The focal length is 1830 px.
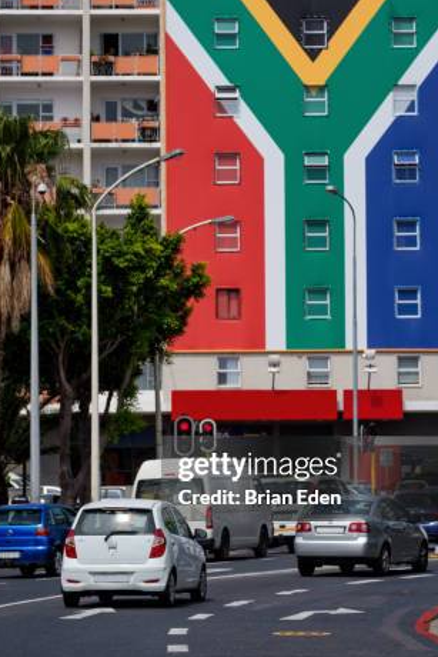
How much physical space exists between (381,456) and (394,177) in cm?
2225

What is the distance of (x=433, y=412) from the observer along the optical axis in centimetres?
7663

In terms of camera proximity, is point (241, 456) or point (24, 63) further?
point (24, 63)

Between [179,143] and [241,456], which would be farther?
[179,143]

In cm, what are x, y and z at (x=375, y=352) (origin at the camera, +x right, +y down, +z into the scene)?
(664, 100, 7722)

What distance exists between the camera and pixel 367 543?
34040 mm

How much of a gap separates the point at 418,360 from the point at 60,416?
26.0 metres

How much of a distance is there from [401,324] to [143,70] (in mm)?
15661

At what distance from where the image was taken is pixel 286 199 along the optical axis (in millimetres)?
77937

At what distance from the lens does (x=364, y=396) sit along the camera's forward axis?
7496cm

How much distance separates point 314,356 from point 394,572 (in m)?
40.6

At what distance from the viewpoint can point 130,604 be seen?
27.0m

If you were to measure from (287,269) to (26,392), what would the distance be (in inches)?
886

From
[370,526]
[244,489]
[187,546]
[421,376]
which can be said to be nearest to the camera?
[187,546]

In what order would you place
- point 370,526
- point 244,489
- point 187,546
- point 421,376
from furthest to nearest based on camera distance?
point 421,376
point 244,489
point 370,526
point 187,546

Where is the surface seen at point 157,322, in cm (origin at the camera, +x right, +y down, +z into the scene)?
(-181, -19, 5379)

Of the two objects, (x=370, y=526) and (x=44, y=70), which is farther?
(x=44, y=70)

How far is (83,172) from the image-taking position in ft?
260

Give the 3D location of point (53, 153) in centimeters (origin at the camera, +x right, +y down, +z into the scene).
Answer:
(-436, -460, 4810)

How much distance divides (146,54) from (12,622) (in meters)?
58.6

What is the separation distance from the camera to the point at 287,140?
257 feet

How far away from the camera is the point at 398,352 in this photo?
255 feet

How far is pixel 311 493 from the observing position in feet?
158
